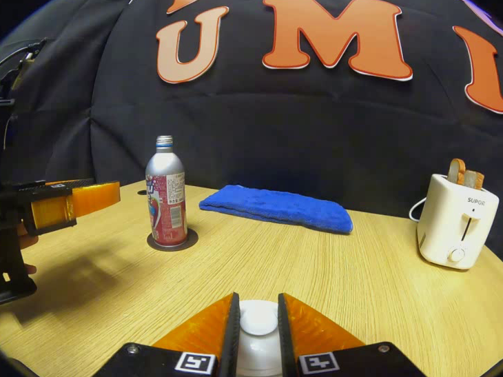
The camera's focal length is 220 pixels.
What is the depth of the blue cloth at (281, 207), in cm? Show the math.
Real size: about 37.5 cm
Edges: (211, 195), (351, 219)
Size in pixels = sqrt((351 - 211)^2 + (219 - 195)^2) = 142 px
Depth = focal length * real size / size in pixels = 220 * 37.5 / 142 = 58.1 cm
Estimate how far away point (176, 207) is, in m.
0.35
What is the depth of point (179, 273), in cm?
30.4
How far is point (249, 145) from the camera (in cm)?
62.2
